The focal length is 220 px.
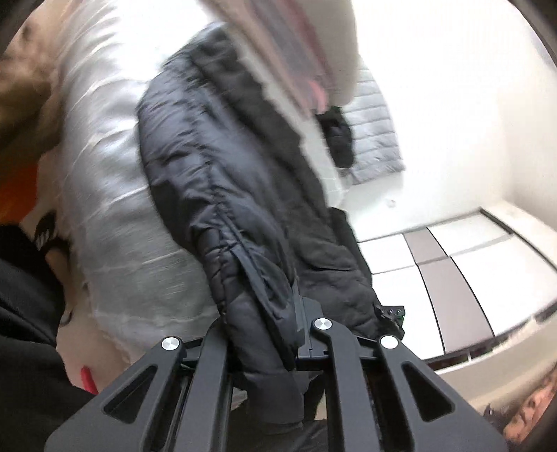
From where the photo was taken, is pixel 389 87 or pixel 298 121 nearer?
pixel 298 121

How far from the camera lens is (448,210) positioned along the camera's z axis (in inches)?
75.41

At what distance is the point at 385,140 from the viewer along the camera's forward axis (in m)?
1.805

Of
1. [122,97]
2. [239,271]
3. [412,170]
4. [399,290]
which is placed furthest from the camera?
[412,170]

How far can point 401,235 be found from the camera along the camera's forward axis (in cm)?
213.6

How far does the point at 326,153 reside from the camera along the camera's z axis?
4.290 ft

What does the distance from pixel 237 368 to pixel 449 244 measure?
219.5cm

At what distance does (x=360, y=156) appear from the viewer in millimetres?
1901

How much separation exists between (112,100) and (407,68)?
2.441 m

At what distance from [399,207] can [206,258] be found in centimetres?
244.7

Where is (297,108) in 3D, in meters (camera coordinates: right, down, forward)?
(0.090, -0.551, 0.912)

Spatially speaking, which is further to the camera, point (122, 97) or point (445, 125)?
point (445, 125)

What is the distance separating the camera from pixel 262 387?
67 millimetres

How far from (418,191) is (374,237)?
0.741 m

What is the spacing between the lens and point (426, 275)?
4.514ft

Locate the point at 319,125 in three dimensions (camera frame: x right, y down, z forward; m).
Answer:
(0.285, -0.703, 1.378)

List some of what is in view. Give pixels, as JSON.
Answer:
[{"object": "jacket", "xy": [214, 194]}, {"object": "bedspread", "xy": [108, 180]}]

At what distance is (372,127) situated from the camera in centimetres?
179.2
